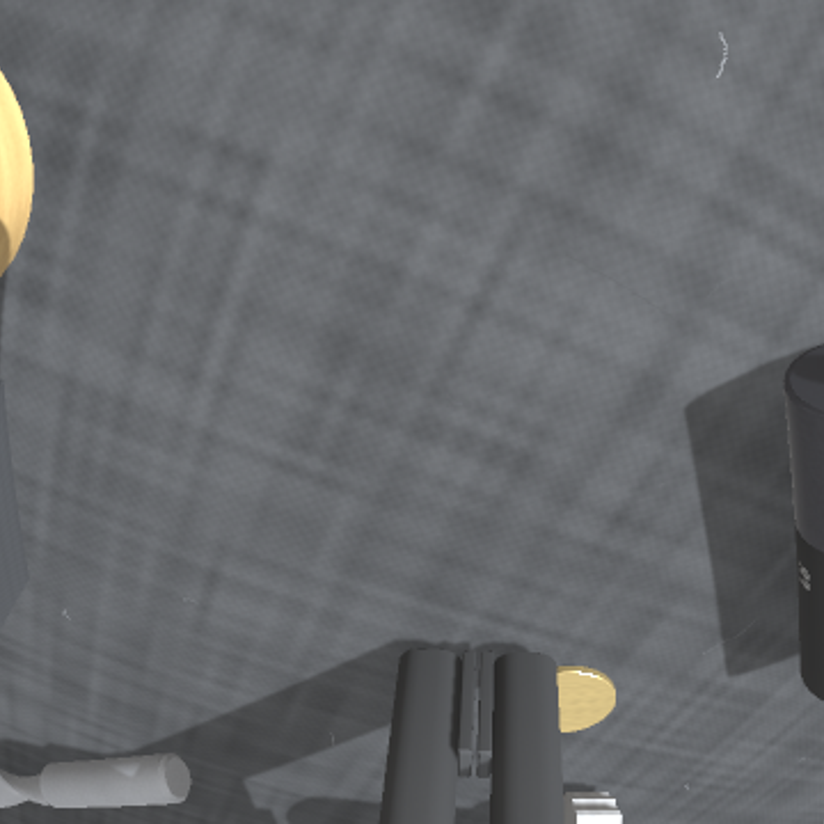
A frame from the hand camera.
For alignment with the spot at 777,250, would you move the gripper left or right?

The answer is right.

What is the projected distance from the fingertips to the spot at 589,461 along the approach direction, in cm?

Approx. 0.6 centimeters.

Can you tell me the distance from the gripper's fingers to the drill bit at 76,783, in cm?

I estimate 11.8 centimeters.

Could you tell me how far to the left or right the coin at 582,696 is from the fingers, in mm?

It's 22 millimeters right.

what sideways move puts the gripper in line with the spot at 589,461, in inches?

0.7 inches right, more or less.

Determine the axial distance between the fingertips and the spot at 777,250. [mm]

Close to 8 millimeters.

